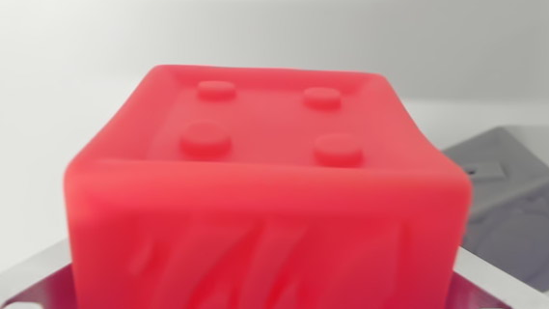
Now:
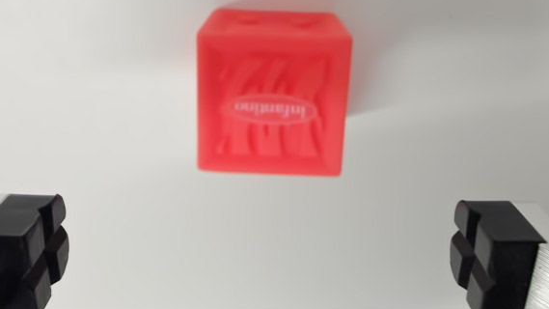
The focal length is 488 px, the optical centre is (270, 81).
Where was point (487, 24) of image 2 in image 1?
out of view
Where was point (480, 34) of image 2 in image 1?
out of view
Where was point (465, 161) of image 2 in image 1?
hidden
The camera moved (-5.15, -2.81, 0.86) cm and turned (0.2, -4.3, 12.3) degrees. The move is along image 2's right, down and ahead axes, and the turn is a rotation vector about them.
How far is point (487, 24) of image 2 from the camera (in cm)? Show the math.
In image 1: out of view, so can't triangulate
Depth by eye ≈ 21.8 cm
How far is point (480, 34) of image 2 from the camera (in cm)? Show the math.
In image 1: out of view, so can't triangulate
Depth by eye ≈ 22.0 cm
